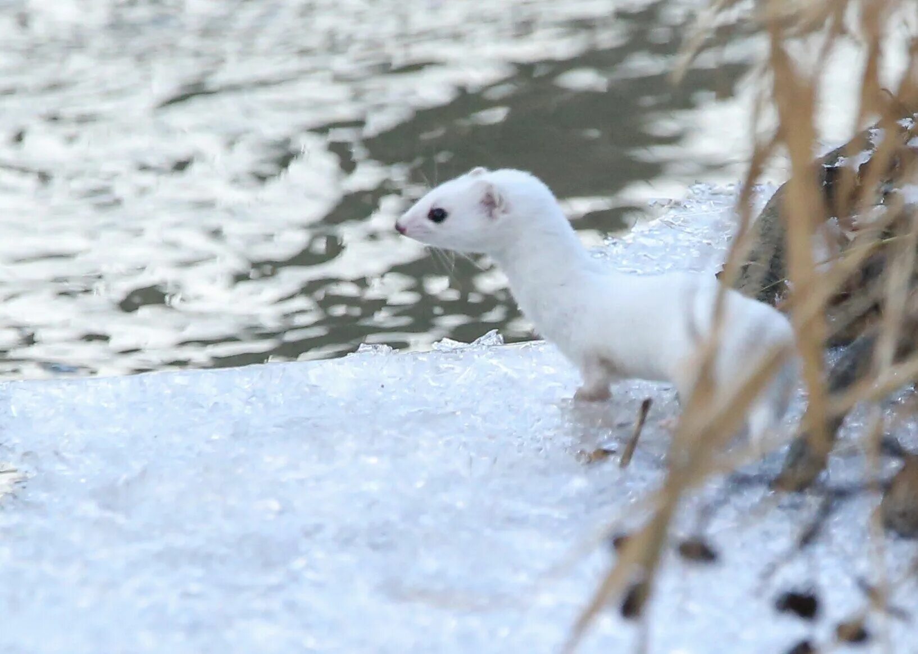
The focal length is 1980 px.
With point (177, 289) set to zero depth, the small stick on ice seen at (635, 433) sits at -0.30 m.
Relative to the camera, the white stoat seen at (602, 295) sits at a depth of 0.61 m.
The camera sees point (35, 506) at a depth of 0.56 m.
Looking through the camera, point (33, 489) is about 0.57 m away.
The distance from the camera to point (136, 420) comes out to 0.63 m.
